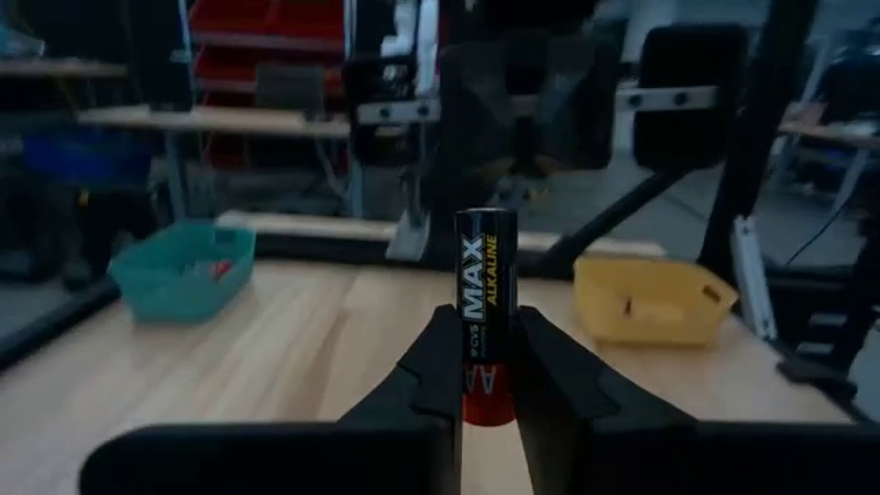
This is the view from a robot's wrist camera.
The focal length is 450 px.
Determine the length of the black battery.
3.4 cm
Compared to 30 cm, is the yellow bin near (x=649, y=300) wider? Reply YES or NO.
NO
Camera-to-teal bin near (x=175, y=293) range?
44.1 cm
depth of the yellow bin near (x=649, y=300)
54.7 cm
